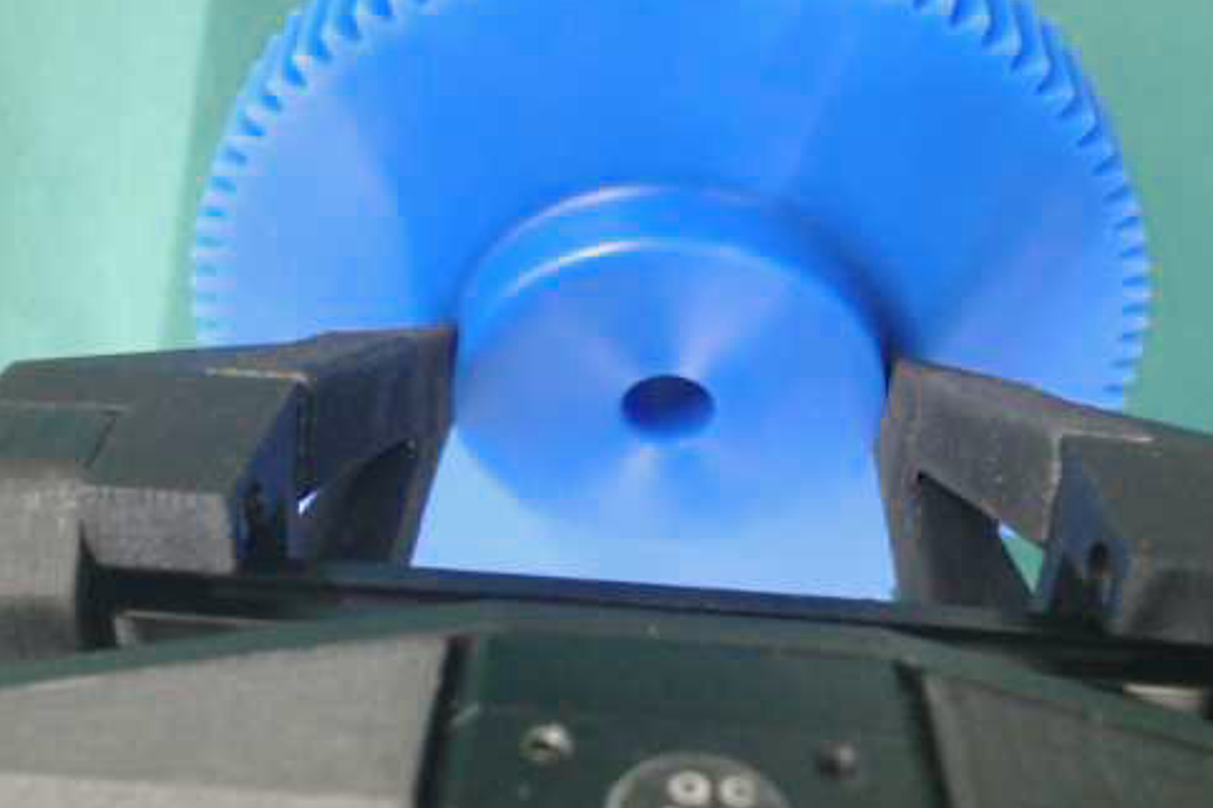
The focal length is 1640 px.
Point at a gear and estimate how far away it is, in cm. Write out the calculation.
Location: (715, 149)
Endpoints: (206, 190), (1145, 254)
Apparent size = √((1145 − 206)² + (254 − 190)²) = 941 px
True size ≈ 10.4 cm
Depth = focal length × true size / apparent size = 1640 × 10.4 / 941 = 18.1 cm
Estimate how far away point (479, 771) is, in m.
0.085
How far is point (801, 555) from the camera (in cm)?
19.3
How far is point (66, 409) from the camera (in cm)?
12.3
